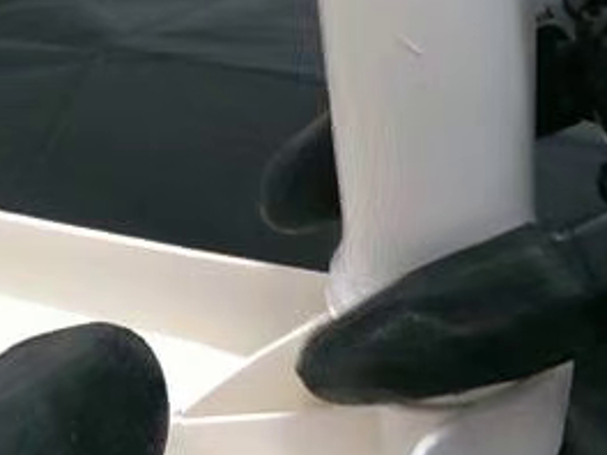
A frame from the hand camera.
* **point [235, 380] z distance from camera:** 19 centimetres
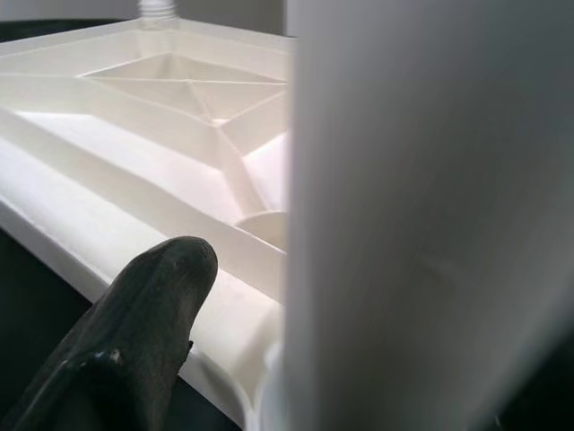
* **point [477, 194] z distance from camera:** 10 centimetres
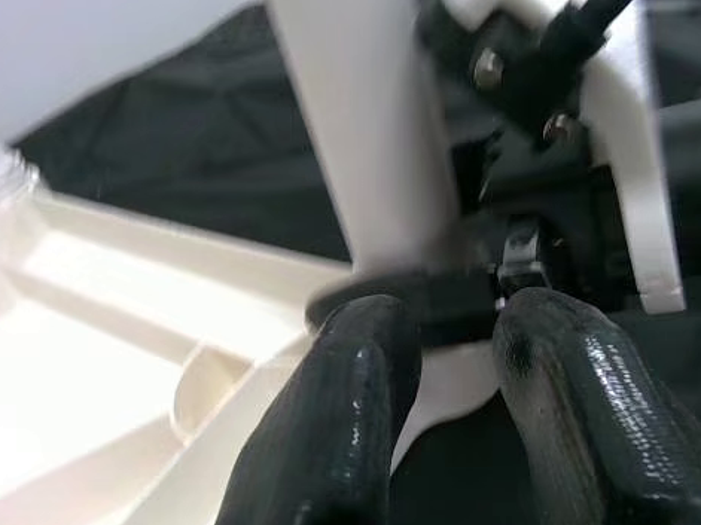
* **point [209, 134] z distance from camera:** 43 centimetres
